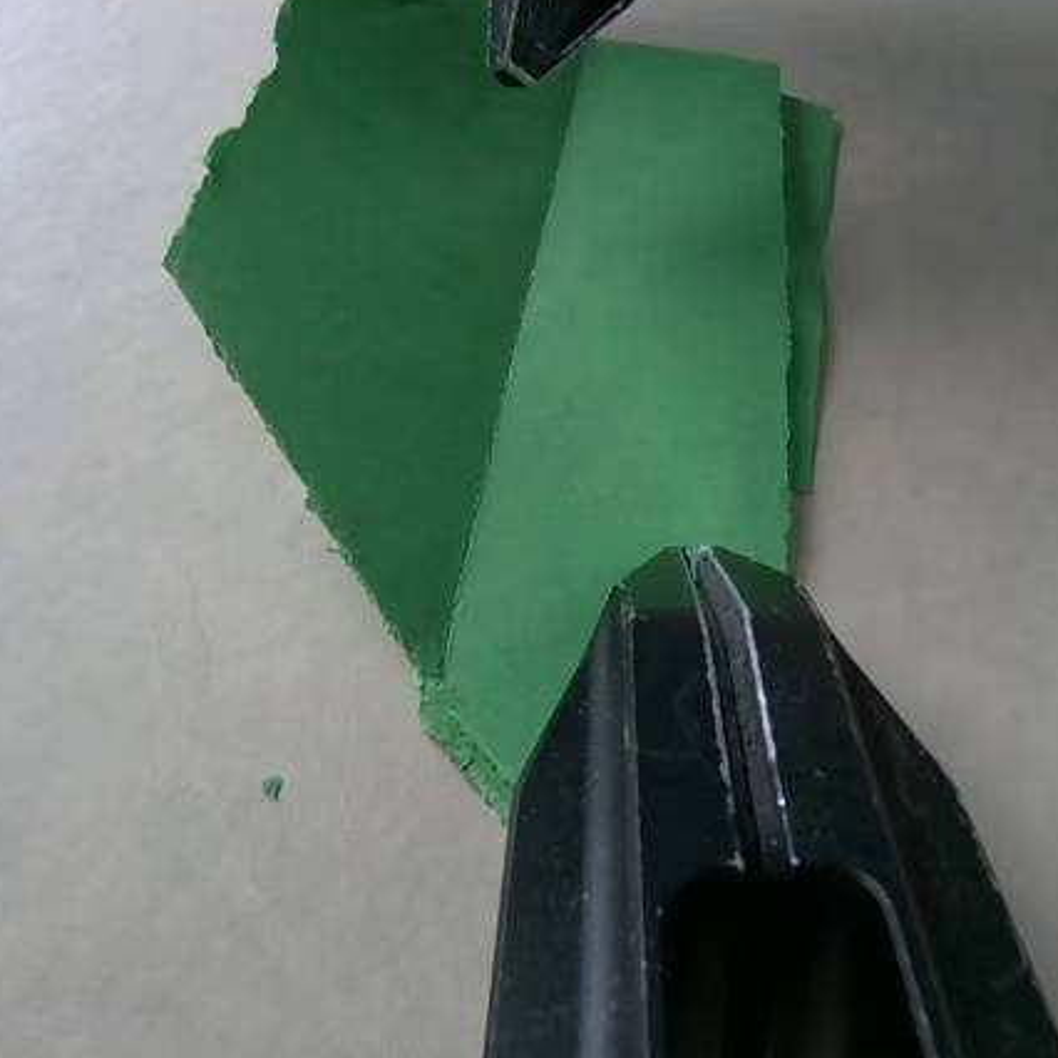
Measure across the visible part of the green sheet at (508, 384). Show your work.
Actual size ≈ 7.6 cm
Edges: (171, 246), (785, 498)
Size in pixels = sqrt((785 - 171)^2 + (498 - 246)^2) = 664 px
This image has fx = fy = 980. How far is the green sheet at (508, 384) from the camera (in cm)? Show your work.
Distance = focal length * actual size / size in pixels = 980 * 7.6 / 664 = 11.2 cm
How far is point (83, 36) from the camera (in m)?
0.170
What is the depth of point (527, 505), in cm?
11.1
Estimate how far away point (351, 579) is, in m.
0.108
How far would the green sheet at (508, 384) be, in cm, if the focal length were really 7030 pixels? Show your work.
Distance = focal length * actual size / size in pixels = 7030 * 7.6 / 664 = 80.5 cm
